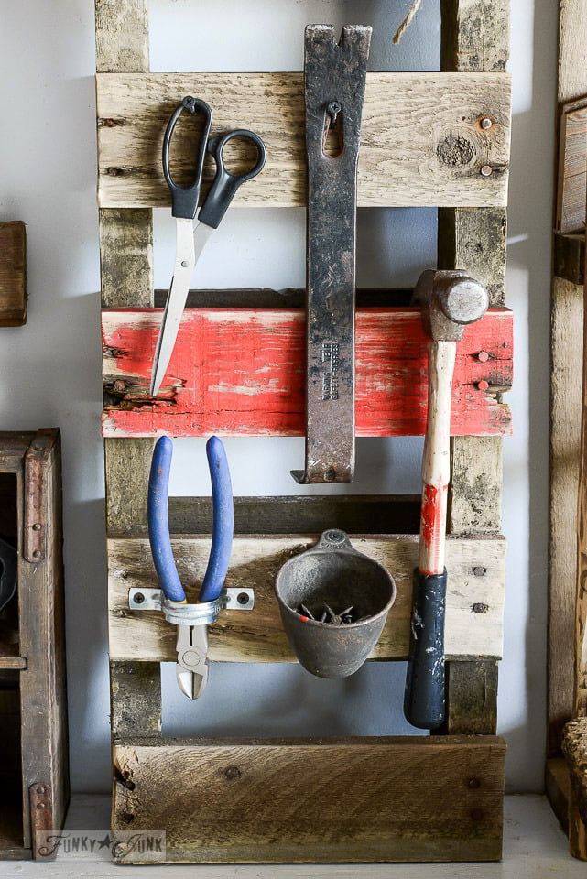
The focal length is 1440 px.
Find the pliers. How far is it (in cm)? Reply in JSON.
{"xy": [168, 568], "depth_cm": 100.3}
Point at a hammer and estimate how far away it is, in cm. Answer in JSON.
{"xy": [429, 575], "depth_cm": 103.1}
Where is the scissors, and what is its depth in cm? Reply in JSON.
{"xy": [188, 213], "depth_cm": 99.0}
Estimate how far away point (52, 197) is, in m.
1.104
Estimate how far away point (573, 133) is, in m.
1.086
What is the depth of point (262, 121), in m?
1.003
